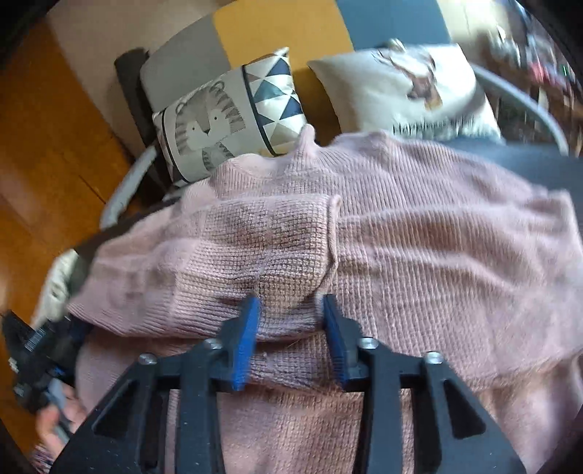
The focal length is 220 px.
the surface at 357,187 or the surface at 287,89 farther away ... surface at 287,89
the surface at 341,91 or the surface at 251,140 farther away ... surface at 251,140
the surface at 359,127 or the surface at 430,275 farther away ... surface at 359,127
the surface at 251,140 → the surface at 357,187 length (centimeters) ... 48.8
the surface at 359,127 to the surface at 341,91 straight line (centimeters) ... 10.7
